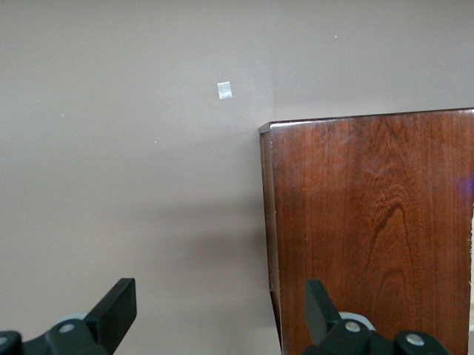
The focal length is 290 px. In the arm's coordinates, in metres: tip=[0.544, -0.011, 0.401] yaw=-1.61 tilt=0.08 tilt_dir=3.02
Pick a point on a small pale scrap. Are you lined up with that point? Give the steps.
Small pale scrap: pixel (224, 89)
Going straight down, the gripper lands at: (235, 177)
Error right in the picture ≈ -0.017 m
Error up in the picture ≈ 0.169 m
Picture right, in the arm's axes = (cos(yaw), sin(yaw)) = (cos(-1.61), sin(-1.61)) = (-0.039, -0.999)
Picture up, in the arm's axes = (-sin(yaw), cos(yaw)) = (0.999, -0.039)
Move = error right × picture right + error up × picture up = -0.017 × (-0.039, -0.999) + 0.169 × (0.999, -0.039) = (0.169, 0.010) m
Target = tip + move = (0.544, -0.011) + (0.169, 0.010) = (0.713, -0.001) m
Distance to move = √(0.169² + 0.010²) = 0.169 m
Lined up (within 0.02 m)? 0.169 ≥ 0.02, so no
